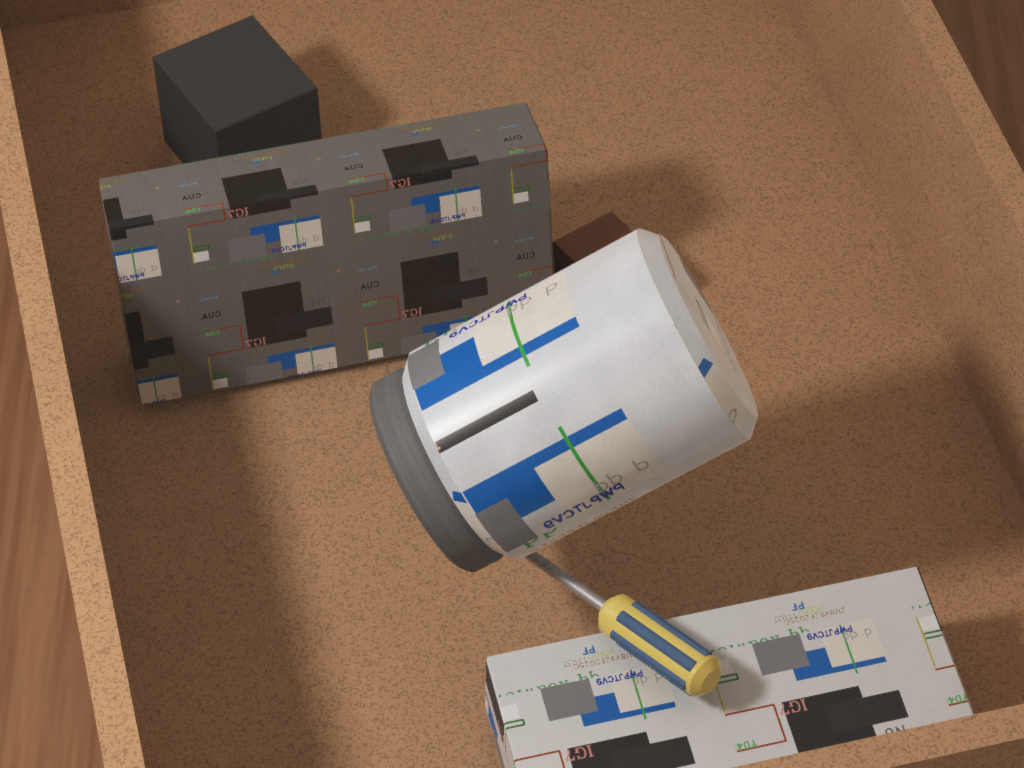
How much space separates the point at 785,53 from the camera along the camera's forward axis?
136.0 cm

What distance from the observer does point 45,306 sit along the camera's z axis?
1093 mm

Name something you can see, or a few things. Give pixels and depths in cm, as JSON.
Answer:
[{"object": "jar", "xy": [562, 403], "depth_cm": 101.9}, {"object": "screwdriver", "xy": [645, 635], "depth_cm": 104.7}]

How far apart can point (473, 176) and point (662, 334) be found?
19.1cm

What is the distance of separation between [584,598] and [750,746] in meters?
0.085

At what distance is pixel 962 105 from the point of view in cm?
116.2

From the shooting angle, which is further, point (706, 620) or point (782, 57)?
point (782, 57)

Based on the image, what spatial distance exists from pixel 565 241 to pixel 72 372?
0.727ft

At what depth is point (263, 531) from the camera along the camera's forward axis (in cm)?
116.8

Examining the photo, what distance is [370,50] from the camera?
1.365m

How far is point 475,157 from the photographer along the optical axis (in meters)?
1.174

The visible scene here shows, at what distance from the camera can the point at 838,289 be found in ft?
4.118

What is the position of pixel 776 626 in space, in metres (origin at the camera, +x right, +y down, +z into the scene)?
(0.100, 0.092, 1.073)

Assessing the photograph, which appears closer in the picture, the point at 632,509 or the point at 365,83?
the point at 632,509

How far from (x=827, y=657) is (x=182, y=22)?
0.505 m

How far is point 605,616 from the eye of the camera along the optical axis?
105.9 centimetres

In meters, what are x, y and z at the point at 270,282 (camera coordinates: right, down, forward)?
(-0.101, -0.042, 1.184)
